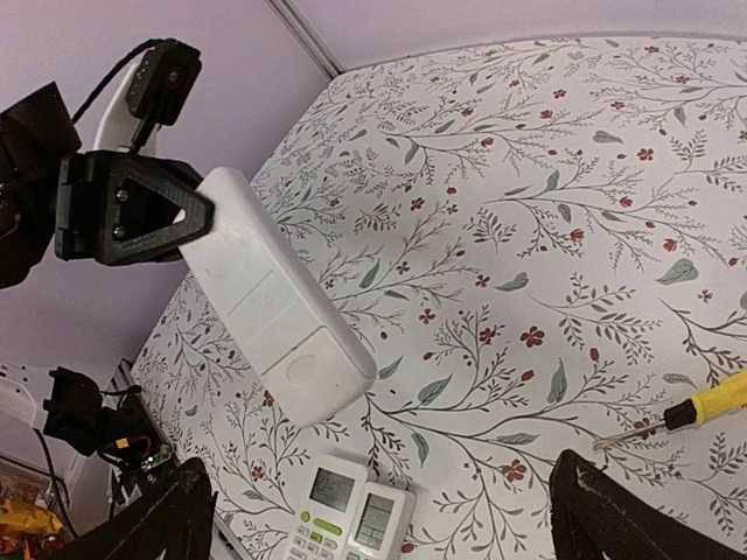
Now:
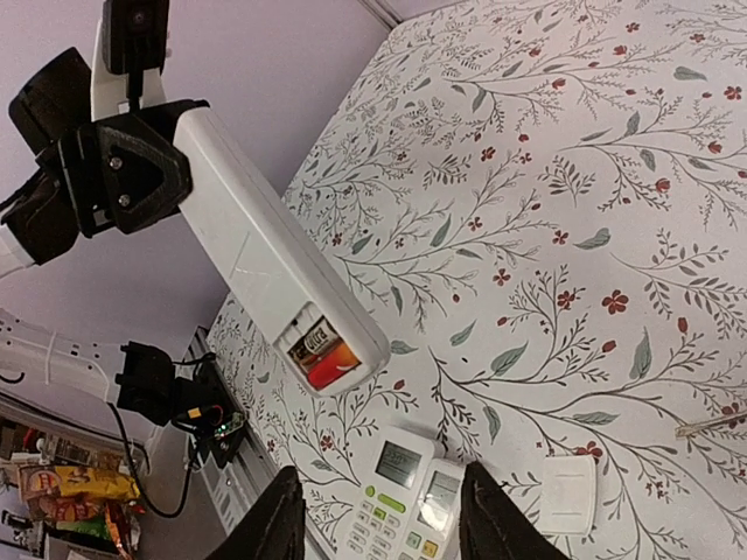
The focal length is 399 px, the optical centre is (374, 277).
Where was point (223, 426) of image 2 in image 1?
[150, 458]
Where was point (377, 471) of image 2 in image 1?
[311, 497]
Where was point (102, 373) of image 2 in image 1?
[29, 398]
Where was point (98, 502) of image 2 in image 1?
[16, 536]
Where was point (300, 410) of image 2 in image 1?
[230, 441]
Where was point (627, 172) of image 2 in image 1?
[545, 223]
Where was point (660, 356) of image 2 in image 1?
[574, 382]
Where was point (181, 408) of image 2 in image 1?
[108, 439]
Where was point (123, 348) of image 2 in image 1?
[51, 373]
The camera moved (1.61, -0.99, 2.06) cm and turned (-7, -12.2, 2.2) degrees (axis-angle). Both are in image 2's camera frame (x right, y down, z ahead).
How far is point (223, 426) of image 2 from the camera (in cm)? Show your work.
In image 1: (150, 458)
Lens distortion: too large to triangulate
Depth ≈ 45.6 cm
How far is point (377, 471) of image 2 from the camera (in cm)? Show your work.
In image 1: (311, 497)
Lens distortion: too large to triangulate
Depth ≈ 27.6 cm
